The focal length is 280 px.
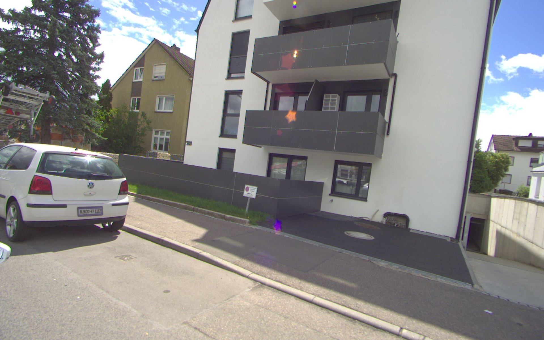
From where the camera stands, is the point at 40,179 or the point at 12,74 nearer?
the point at 40,179

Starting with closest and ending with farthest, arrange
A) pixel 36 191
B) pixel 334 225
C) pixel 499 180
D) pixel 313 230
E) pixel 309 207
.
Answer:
pixel 36 191 < pixel 313 230 < pixel 334 225 < pixel 309 207 < pixel 499 180

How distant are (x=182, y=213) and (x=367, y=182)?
6830mm

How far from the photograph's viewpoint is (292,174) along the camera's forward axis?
1227 centimetres

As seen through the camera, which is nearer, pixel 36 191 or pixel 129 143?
pixel 36 191

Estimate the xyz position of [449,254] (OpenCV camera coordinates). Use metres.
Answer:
(4.19, 1.75, 6.66)

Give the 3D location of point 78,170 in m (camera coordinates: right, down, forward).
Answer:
(-3.27, -0.12, 4.70)

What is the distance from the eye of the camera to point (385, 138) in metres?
10.1

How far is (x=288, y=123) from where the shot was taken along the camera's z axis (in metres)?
10.4

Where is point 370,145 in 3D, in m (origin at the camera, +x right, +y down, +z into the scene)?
(3.08, -0.99, 8.85)

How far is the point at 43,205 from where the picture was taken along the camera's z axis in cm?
411

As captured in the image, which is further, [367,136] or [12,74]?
[12,74]

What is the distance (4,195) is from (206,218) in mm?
3820

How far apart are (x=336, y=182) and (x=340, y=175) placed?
36 cm

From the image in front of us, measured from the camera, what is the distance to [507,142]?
4436 cm

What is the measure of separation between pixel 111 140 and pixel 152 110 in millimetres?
4301

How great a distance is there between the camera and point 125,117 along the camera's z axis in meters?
22.5

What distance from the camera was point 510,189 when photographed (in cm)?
4258

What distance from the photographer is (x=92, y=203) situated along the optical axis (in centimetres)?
461

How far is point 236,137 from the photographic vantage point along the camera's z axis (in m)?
13.7

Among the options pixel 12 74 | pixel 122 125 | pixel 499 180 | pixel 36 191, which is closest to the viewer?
pixel 36 191

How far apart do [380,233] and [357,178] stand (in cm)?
316

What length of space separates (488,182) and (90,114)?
1623 inches
